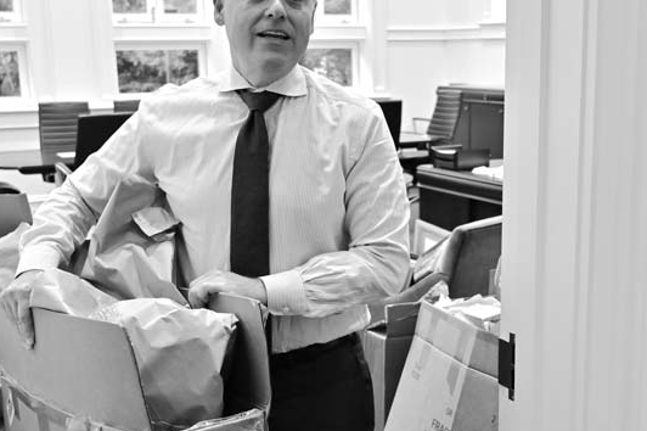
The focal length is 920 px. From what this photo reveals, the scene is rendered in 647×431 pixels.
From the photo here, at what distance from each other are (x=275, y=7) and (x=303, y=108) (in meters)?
0.20

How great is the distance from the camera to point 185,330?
4.82 feet

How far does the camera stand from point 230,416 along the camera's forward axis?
1.50 m

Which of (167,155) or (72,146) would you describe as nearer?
(167,155)

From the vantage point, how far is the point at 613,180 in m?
1.21

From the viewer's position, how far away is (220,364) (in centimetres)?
149

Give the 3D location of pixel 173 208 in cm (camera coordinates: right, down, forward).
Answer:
(-30, -1, 186)

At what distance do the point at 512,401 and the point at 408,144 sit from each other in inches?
197

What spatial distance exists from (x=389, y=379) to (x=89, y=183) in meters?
0.78

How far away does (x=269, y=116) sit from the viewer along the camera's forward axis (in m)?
1.84

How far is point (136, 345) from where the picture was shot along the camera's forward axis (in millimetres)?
1465

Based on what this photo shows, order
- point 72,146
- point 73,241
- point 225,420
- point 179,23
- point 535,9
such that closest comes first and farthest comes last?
point 535,9
point 225,420
point 73,241
point 72,146
point 179,23

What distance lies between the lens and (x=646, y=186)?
4.06 feet

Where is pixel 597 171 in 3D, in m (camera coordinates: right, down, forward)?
(0.37, -0.06, 1.20)

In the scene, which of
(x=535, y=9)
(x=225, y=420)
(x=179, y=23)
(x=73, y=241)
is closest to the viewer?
(x=535, y=9)

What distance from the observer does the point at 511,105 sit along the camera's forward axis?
130cm

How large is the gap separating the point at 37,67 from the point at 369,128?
18.5 feet

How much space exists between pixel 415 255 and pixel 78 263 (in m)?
2.71

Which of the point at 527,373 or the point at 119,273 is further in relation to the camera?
the point at 119,273

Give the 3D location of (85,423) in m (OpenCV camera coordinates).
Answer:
(-0.38, 0.33, 1.49)

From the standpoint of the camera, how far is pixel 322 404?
177cm

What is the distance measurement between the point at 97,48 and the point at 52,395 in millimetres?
5950
